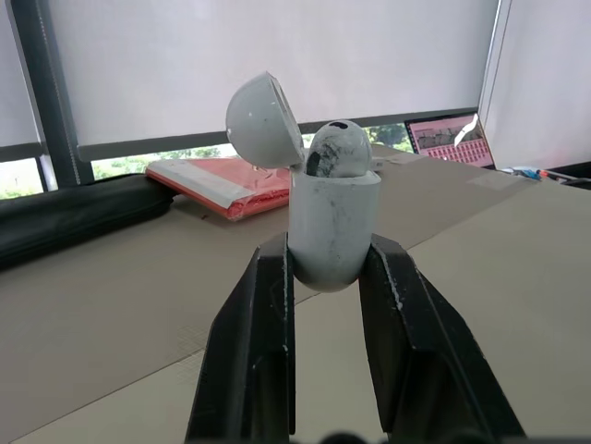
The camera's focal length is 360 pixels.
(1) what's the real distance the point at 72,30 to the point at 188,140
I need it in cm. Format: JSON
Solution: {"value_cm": 26.7}
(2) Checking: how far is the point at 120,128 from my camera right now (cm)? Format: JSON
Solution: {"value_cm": 69.2}
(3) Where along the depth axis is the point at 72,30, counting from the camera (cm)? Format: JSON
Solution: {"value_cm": 60.4}
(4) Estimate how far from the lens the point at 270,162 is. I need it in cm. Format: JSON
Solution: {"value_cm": 8.0}
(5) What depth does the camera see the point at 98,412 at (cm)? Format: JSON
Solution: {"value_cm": 19.2}
